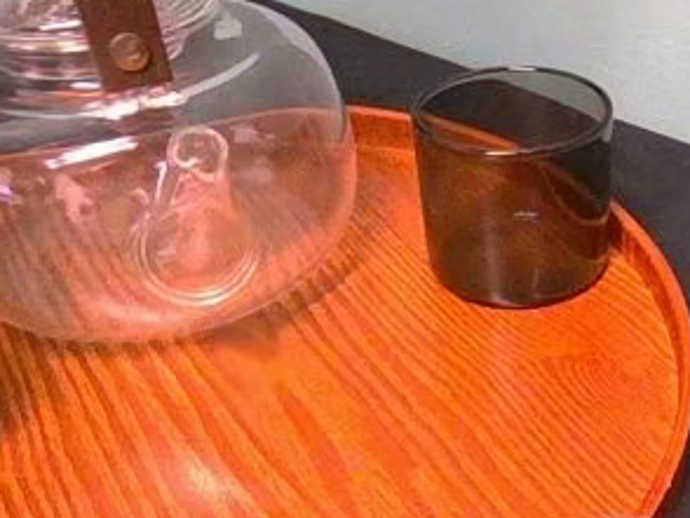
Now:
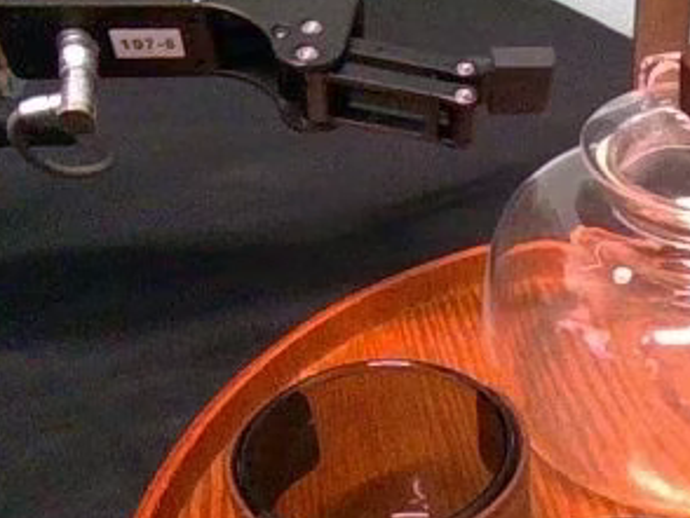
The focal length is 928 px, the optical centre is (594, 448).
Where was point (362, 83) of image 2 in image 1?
out of view
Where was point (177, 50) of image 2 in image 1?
out of view
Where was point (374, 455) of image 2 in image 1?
out of view
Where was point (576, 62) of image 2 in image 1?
hidden
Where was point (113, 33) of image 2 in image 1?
out of view
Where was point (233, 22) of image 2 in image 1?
out of view
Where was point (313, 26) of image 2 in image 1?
out of view
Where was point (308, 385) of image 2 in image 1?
out of view
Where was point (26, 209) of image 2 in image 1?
out of view
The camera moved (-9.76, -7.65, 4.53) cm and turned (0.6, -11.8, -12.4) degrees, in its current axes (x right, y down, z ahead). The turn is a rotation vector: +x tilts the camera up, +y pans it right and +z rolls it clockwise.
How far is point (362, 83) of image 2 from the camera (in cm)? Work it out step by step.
Same point in image 1: out of view, so can't triangulate
Depth by eye ≈ 25.3 cm
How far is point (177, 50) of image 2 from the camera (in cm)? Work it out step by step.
Same point in image 1: out of view, so can't triangulate
Depth by eye ≈ 25.7 cm
